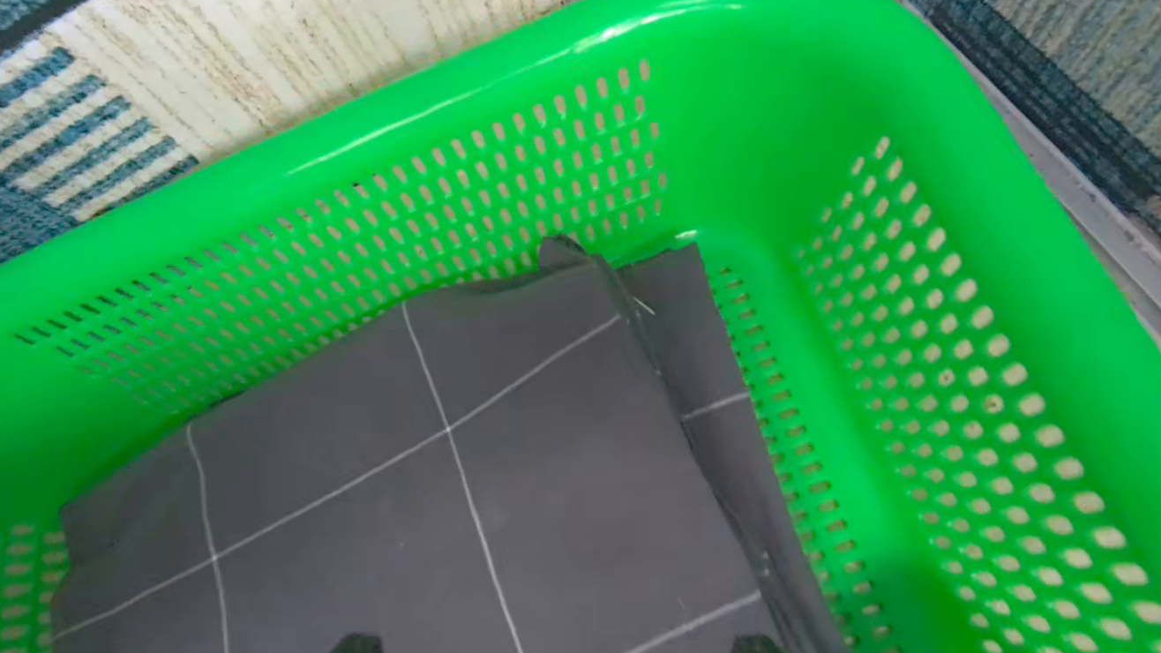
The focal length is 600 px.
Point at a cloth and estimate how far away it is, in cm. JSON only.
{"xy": [455, 493], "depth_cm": 20.5}
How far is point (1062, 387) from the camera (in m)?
0.133
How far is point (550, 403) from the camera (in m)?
0.200
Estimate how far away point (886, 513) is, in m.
0.206
